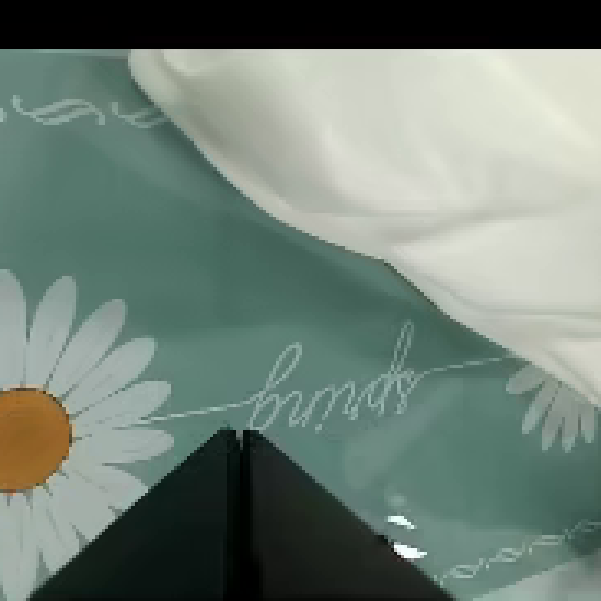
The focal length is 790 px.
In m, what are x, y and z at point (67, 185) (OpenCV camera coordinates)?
(-0.081, -0.040, 0.272)

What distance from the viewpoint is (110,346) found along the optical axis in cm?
28.8

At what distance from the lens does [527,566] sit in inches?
17.61

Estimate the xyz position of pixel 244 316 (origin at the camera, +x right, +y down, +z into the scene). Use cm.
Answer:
(-2.3, 0.7, 32.0)

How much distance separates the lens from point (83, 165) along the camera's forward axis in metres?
0.275

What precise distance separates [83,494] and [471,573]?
0.229m

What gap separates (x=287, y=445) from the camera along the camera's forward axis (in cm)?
33.9

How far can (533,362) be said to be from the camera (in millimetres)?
429

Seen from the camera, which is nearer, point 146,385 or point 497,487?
point 146,385

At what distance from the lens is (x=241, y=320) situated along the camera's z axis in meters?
0.319

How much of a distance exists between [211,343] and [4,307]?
83mm

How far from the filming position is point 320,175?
1.088 feet

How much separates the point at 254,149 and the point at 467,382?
16.9 centimetres

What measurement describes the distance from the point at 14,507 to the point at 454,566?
0.239 metres

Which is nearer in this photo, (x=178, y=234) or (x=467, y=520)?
(x=178, y=234)

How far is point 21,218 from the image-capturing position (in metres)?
0.264

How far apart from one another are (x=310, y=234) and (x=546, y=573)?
0.263 meters

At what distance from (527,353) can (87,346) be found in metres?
0.243

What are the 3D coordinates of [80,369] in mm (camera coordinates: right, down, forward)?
(-80, 25, 281)

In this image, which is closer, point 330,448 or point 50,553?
point 50,553

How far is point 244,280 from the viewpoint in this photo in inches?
12.54
